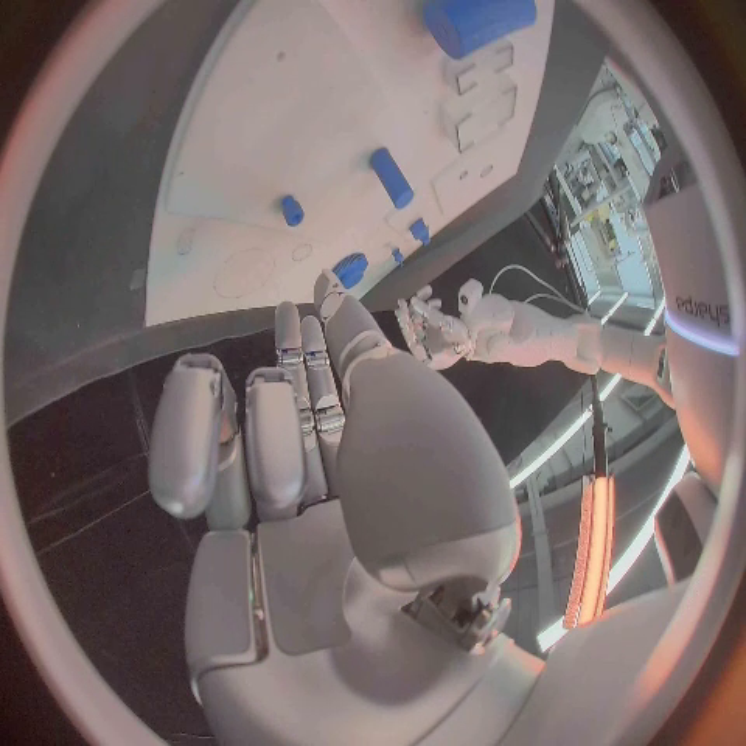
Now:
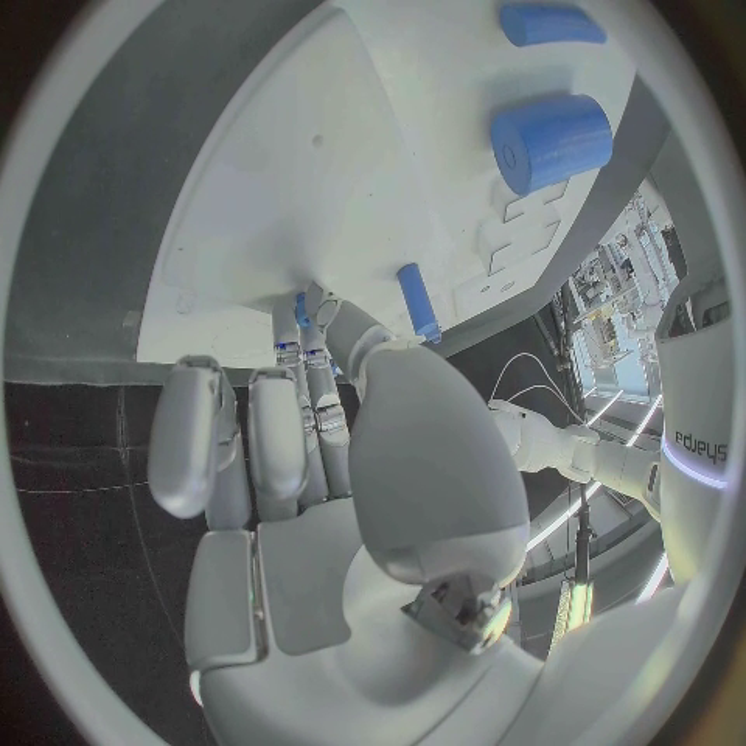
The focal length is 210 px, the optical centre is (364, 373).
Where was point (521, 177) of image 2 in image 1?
[455, 43]
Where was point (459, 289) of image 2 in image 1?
[437, 179]
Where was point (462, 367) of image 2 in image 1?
[461, 278]
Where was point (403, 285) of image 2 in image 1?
[379, 173]
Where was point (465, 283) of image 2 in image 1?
[441, 170]
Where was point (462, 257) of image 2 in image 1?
[431, 141]
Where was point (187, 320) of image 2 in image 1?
[188, 262]
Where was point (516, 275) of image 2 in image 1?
[493, 159]
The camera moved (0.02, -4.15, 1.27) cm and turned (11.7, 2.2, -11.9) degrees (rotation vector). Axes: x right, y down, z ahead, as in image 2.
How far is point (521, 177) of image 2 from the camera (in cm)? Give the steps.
In image 1: (455, 43)
Lens distortion: too large to triangulate
Estimated depth ~ 6.5 cm
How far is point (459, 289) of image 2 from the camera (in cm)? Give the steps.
In image 1: (437, 179)
Lens distortion: too large to triangulate
Estimated depth ~ 22.1 cm
